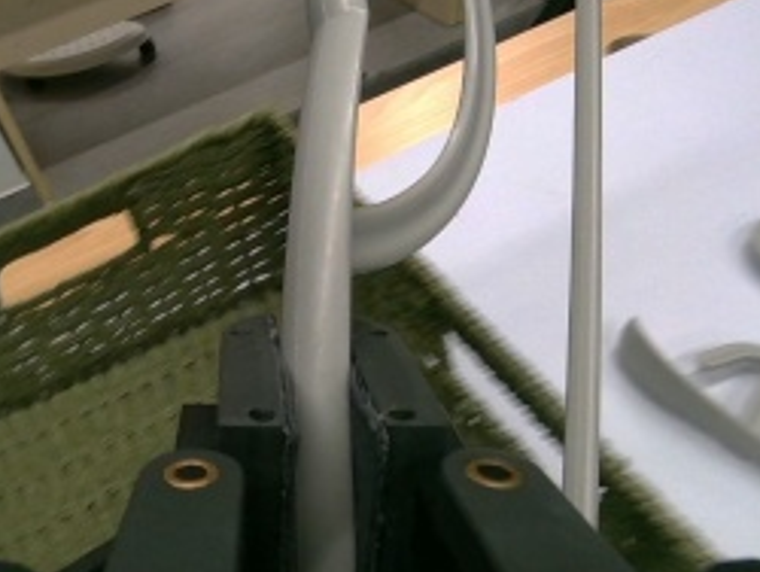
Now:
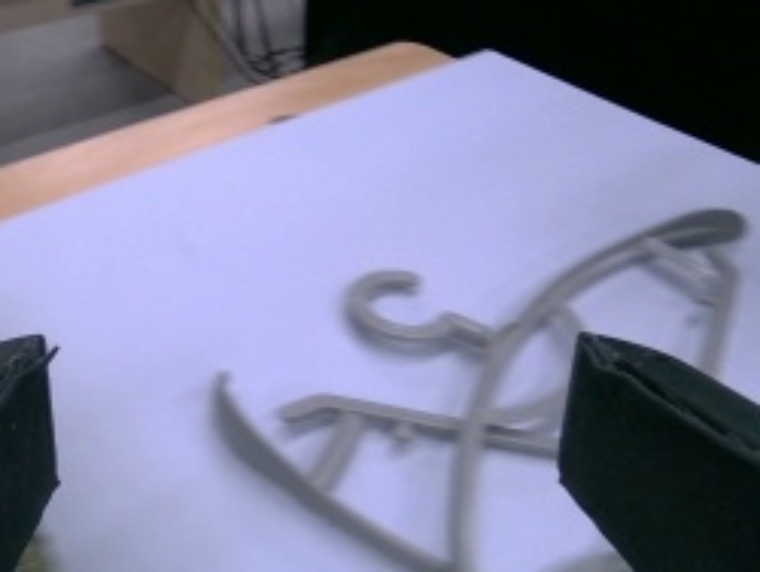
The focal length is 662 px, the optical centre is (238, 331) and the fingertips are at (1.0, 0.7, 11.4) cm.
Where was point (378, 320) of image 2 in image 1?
out of view
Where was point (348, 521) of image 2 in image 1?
out of view
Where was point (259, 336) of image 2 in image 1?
[654, 280]
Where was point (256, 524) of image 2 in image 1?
[685, 467]
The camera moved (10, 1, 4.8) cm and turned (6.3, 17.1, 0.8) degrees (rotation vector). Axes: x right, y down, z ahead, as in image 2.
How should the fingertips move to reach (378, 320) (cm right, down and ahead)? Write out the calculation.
Same point in image 1: out of view, so can't triangulate
Estimated depth ≈ 36.7 cm
Right of the camera = (x − centre x) × depth ÷ focal length = (378 − 238) × 36.7 ÷ 662 = 7.8 cm
Down from the camera = (y − centre y) × depth ÷ focal length = (320 − 331) × 36.7 ÷ 662 = -0.6 cm
Offset = (right, down, depth) − fingertips = (7.8, -0.6, 36.7) − (1.0, 0.7, 11.4) = (6.8, -1.3, 25.3) cm
Between the fingers? no
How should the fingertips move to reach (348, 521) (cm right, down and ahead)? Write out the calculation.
Same point in image 1: out of view, so can't triangulate
Estimated depth ≈ 28.2 cm
Right of the camera = (x − centre x) × depth ÷ focal length = (348 − 238) × 28.2 ÷ 662 = 4.7 cm
Down from the camera = (y − centre y) × depth ÷ focal length = (521 − 331) × 28.2 ÷ 662 = 8.1 cm
Offset = (right, down, depth) − fingertips = (4.7, 8.1, 28.2) − (1.0, 0.7, 11.4) = (3.7, 7.4, 16.8) cm
Between the fingers? no
